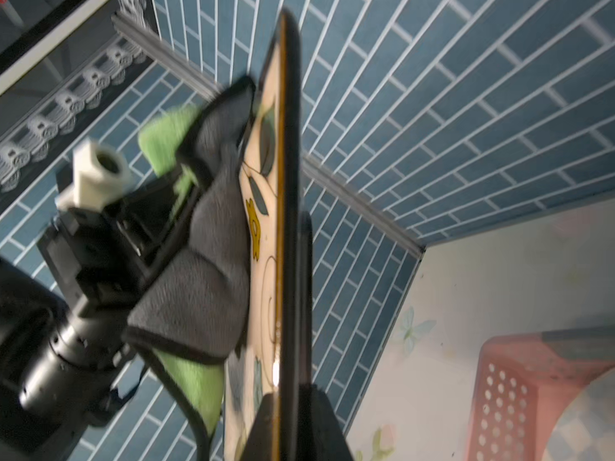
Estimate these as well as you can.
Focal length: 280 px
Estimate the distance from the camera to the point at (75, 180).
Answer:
19.0 centimetres
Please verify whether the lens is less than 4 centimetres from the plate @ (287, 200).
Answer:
Nope
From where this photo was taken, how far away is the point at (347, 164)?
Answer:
69.0 centimetres
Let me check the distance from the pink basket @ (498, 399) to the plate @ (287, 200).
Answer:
38.1 centimetres
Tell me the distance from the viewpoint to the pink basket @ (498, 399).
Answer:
32.3 centimetres
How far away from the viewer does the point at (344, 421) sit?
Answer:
64.4 centimetres
